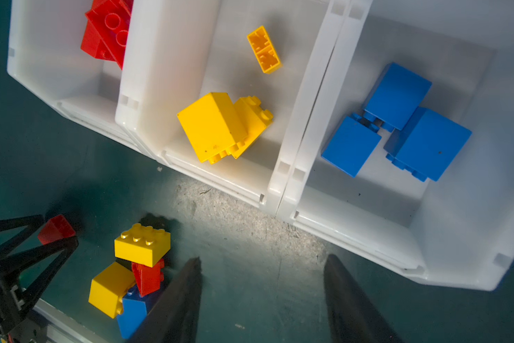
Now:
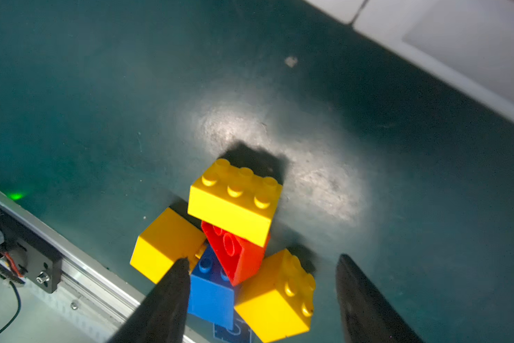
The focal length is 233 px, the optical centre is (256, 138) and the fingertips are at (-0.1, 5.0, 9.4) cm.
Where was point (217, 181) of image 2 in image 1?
[128, 235]
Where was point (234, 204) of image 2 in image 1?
[135, 245]
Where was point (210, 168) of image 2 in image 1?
[129, 229]
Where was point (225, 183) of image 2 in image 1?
[132, 235]
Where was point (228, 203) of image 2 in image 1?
[132, 246]
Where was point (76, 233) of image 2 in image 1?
[58, 298]
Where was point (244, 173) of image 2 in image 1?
[147, 229]
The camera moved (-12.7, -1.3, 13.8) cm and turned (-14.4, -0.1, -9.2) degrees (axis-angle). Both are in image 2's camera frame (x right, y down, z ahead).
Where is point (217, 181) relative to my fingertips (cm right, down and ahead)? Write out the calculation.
Match in image 1: (128, 235)
Lens distortion: small
Corrected for the turn = (128, 235) rotated by (14.4, 0.1, 9.2) degrees = (127, 152)
Parallax in x = 127 − 217 = -90 px
Pixels from centre = 127 − 256 = -129 px
Depth = (focal length × move right − pixels from centre × move ahead) / parallax = (233 × (-12.7) − (-129) × 13.8) / (-90) = (-2959.1 − (-1780.2)) / (-90) = -1178.9 / (-90) = 13.1 cm
Right of the camera = (x − centre x) × depth / focal length = (217 − 256) × 13.1 / 233 = -2.2 cm
Down from the camera = (y − centre y) × depth / focal length = (181 − 138) × 13.1 / 233 = 2.4 cm
Offset = (right, down, depth) − fingertips = (-2.2, 2.4, 13.1) − (-0.1, 5.0, 9.4) = (-2.1, -2.6, 3.7) cm
Is that point where the fingertips would close? no
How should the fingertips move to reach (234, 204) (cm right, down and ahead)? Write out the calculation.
Match in image 1: (135, 245)
Lens distortion: small
Corrected for the turn = (135, 245) rotated by (14.4, 0.1, 9.2) degrees = (134, 162)
Parallax in x = 134 − 234 = -100 px
Pixels from centre = 134 − 256 = -122 px
Depth = (focal length × move right − pixels from centre × move ahead) / parallax = (233 × (-12.7) − (-122) × 13.8) / (-100) = (-2959.1 − (-1683.6)) / (-100) = -1275.5 / (-100) = 12.8 cm
Right of the camera ≈ -1.2 cm
Down from the camera ≈ 3.4 cm
Offset = (right, down, depth) − fingertips = (-1.2, 3.4, 12.8) − (-0.1, 5.0, 9.4) = (-1.1, -1.6, 3.4) cm
Is that point where the fingertips would close? no
